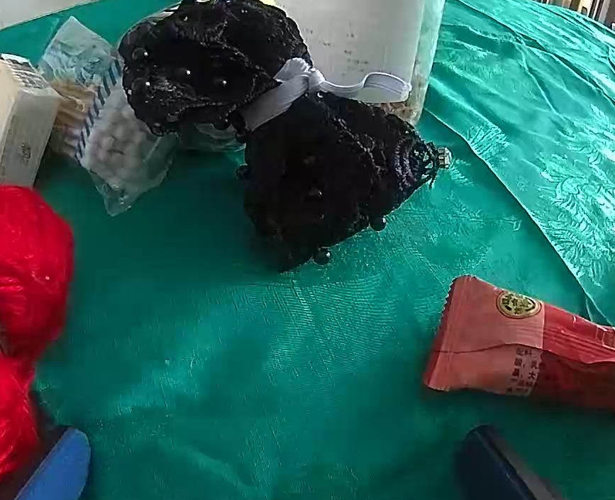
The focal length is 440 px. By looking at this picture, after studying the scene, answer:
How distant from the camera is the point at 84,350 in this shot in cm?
12.5

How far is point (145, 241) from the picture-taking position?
15.9cm

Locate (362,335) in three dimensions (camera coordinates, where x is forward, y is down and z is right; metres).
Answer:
(0.138, 0.027, 0.018)

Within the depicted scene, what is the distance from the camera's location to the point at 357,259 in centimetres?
16.0

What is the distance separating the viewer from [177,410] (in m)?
0.115

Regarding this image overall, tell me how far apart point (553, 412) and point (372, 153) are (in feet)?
0.337

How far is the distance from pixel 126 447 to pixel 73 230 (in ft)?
0.316

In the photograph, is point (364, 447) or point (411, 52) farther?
point (411, 52)

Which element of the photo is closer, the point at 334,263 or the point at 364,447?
the point at 364,447

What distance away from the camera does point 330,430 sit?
11.5 cm

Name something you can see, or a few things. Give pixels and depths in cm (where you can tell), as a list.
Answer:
- red snack wrapper [585,370]: 11.2 cm
- clear black-lidded plastic jar [358,1]
- cream carton [10,120]: 15.1 cm

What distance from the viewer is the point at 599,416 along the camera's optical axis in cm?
12.0

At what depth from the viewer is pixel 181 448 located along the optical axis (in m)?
0.108

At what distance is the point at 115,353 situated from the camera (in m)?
0.125

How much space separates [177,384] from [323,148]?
8.3 centimetres

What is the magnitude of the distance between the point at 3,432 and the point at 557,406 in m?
0.160

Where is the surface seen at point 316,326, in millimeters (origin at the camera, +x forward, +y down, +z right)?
(139, 24, 3)

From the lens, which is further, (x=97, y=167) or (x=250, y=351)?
(x=97, y=167)
